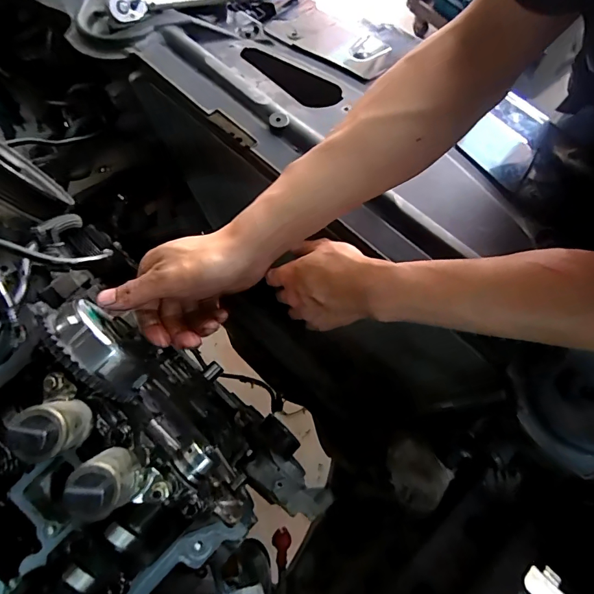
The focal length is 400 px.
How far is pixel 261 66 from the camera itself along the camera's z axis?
541mm

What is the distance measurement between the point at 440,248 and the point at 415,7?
1.82 metres

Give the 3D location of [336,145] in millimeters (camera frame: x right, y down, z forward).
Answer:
(32, -125, 330)

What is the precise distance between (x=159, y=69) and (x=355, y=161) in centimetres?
32.4

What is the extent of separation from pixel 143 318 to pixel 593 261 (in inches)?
14.82

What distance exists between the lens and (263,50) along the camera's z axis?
0.56 m

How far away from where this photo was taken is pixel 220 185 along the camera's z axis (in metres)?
0.72

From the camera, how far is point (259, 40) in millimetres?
570

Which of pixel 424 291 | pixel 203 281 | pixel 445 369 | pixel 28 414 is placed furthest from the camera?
pixel 445 369

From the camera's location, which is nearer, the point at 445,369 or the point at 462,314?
the point at 462,314

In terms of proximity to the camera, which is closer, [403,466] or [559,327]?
[559,327]

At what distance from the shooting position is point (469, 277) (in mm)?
342

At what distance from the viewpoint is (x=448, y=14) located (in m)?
1.62

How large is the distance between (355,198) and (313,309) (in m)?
0.12

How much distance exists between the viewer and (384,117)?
1.065 feet

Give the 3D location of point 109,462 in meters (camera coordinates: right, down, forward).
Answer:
(-0.114, 0.101, 0.249)

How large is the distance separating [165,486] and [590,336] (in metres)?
0.34

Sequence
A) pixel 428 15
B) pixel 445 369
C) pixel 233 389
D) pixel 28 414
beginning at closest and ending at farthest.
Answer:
pixel 28 414 < pixel 445 369 < pixel 233 389 < pixel 428 15

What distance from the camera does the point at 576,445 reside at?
1.110 feet

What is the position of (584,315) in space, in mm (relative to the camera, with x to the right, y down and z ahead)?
(226, 14, 314)

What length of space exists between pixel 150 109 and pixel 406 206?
1.329 ft

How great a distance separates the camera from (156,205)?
0.72 m

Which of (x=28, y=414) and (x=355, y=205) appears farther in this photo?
(x=355, y=205)
